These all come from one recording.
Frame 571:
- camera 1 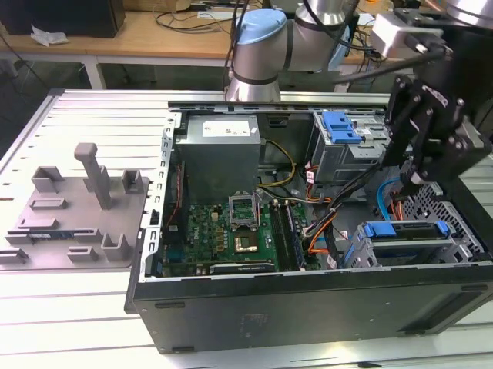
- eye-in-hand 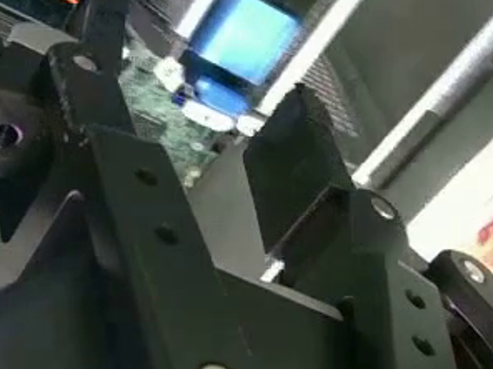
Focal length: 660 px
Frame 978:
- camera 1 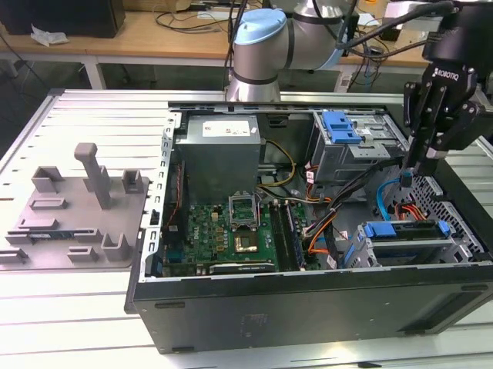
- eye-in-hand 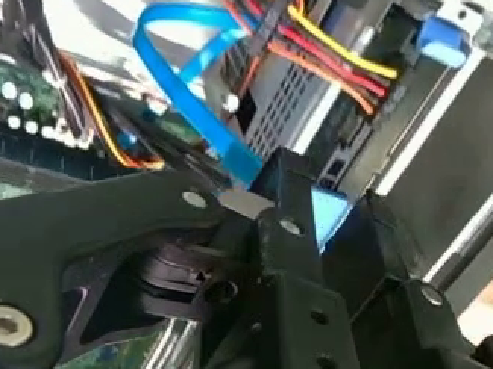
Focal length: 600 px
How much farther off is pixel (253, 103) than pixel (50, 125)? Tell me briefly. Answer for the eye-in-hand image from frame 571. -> Depth difference is 136 mm.
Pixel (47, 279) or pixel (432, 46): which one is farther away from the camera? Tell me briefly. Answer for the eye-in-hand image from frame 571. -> Probably pixel (432, 46).
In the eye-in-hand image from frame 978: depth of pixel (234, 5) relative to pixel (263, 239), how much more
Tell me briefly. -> 99 mm.
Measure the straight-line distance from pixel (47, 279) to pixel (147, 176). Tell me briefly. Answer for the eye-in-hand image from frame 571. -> I get 20 mm.
